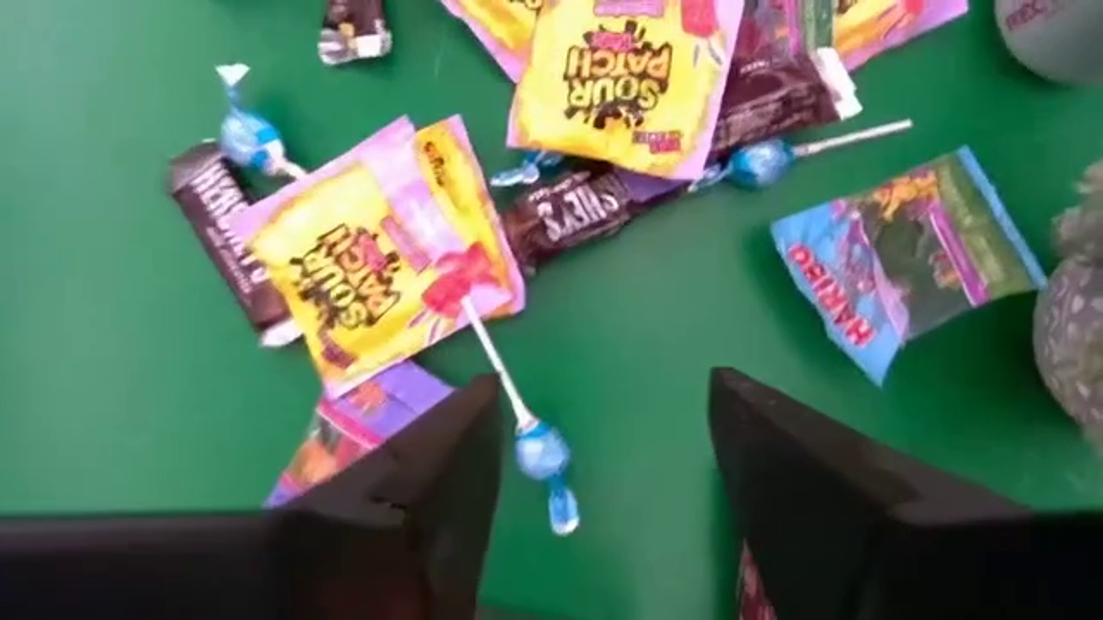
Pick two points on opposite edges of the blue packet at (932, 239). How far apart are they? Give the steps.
Actual size ≈ 7.7 cm
Endpoints: (816, 310), (1000, 199)
Apparent size = sqrt((1000 - 816)^2 + (310 - 199)^2) = 215 px
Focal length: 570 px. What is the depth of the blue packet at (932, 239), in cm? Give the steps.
Distance from the camera = focal length * actual size / apparent size = 570 * 7.7 / 215 = 20.4 cm
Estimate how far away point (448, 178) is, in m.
0.22
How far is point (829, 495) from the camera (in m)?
0.07
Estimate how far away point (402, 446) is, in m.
0.07
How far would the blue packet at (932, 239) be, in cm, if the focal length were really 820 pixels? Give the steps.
Distance from the camera = focal length * actual size / apparent size = 820 * 7.7 / 215 = 29.4 cm
